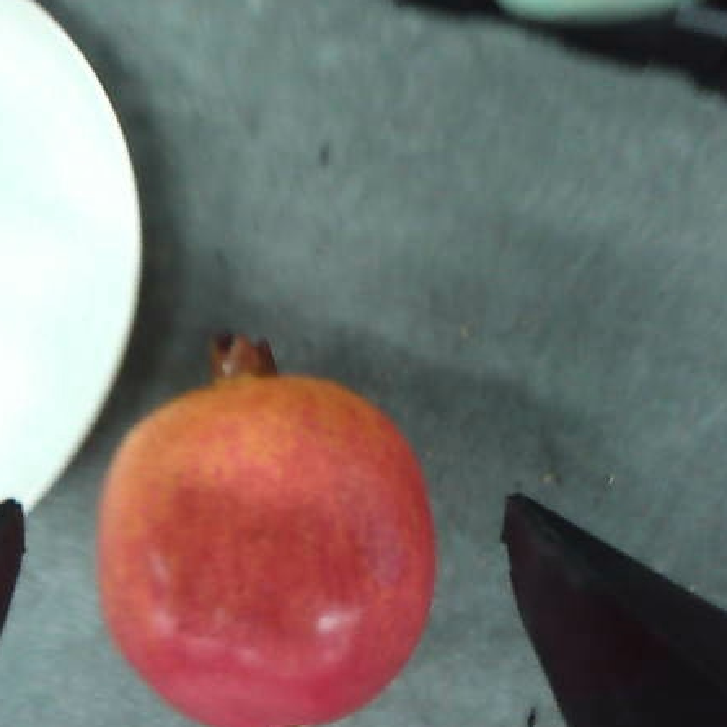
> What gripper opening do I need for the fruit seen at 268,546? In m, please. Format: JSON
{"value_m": 0.073}
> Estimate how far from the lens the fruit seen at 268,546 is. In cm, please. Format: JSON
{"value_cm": 13.7}
